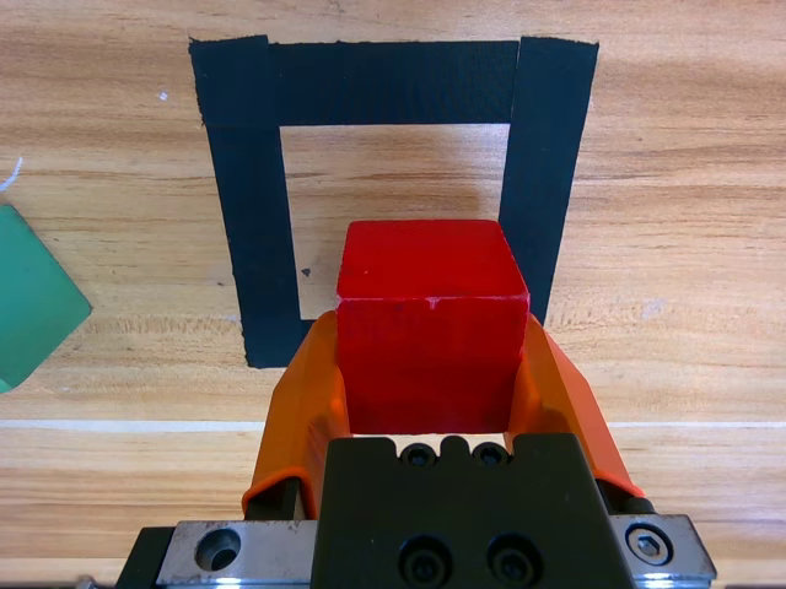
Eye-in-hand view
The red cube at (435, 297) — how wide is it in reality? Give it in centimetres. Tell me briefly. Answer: The estimated width of the red cube at (435, 297) is 4.1cm.
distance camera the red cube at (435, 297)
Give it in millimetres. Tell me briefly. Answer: In this image, the depth of the red cube at (435, 297) is roughly 101mm.
